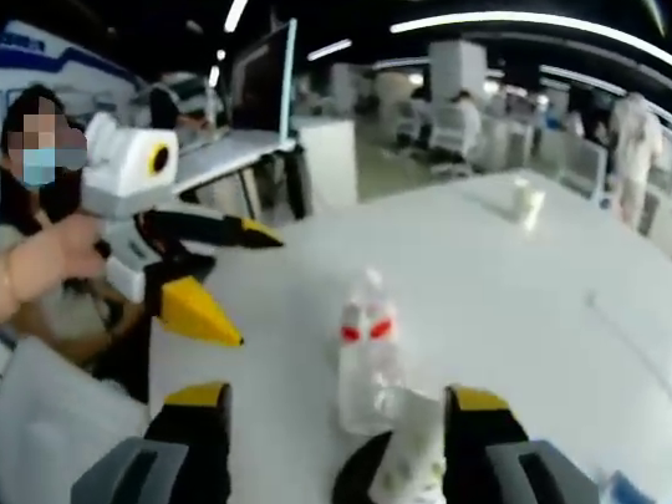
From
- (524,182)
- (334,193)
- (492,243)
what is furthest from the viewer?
(334,193)

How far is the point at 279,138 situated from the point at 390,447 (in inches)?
18.35

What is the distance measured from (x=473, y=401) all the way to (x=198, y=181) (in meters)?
0.43

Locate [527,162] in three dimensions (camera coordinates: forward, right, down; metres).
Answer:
(2.914, 2.722, -1.341)

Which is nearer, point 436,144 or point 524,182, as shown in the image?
point 524,182

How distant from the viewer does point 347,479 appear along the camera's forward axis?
0.475 ft

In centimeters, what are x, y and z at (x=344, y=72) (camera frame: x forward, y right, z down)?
(397.8, 15.5, -324.1)

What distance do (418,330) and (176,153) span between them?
29.3 cm

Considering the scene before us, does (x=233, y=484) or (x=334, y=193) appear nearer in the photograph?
(x=233, y=484)

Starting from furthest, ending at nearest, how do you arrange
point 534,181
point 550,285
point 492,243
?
point 534,181 > point 492,243 > point 550,285

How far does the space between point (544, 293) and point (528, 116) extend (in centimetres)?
369.3

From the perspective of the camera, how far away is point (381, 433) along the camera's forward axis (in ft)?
0.58

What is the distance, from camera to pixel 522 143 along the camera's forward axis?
105.45 inches

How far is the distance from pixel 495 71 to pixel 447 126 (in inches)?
78.86

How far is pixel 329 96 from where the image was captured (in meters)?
4.19

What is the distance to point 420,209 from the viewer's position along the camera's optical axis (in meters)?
0.51

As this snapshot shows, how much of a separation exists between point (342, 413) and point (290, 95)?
46.6 cm

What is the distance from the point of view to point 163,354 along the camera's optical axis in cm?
26.1

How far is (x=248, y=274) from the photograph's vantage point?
382 millimetres

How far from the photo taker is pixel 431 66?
11.585 ft

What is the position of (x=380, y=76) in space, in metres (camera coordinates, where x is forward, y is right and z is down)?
(4.018, 0.805, -3.219)

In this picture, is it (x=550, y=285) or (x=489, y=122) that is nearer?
(x=550, y=285)

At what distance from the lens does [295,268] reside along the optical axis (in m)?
0.39
